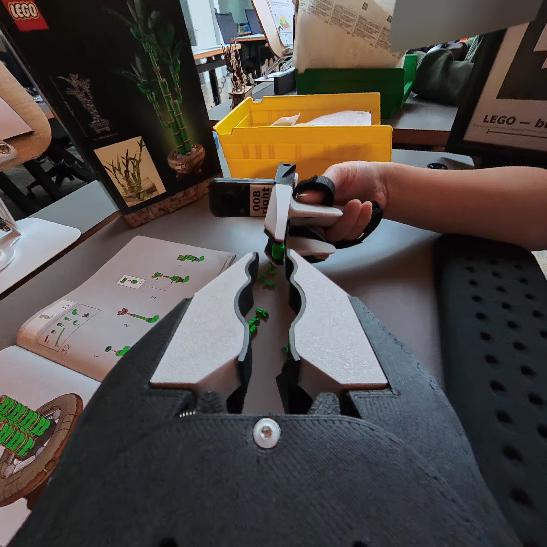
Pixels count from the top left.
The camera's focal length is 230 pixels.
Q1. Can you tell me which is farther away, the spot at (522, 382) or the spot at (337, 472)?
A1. The spot at (522, 382)

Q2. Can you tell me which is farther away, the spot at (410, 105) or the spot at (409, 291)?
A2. The spot at (410, 105)

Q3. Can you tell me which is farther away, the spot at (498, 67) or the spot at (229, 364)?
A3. The spot at (498, 67)

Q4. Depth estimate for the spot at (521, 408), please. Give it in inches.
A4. About 6.3 inches

